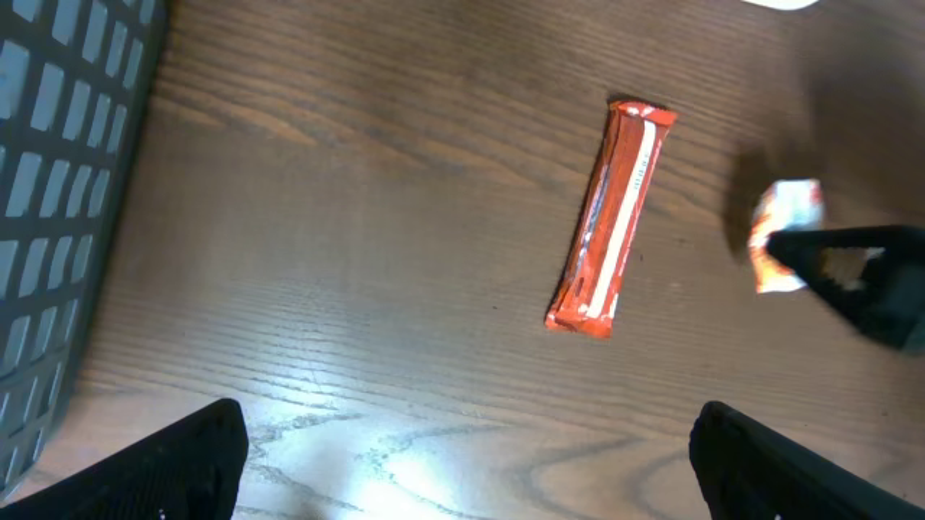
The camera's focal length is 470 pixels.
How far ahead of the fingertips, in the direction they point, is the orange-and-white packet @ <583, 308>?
22.7 cm
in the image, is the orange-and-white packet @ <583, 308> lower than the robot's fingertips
no
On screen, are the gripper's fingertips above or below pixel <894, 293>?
below
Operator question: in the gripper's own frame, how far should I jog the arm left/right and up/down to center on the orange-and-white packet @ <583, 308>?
8.8 cm to the right / 11.3 cm down
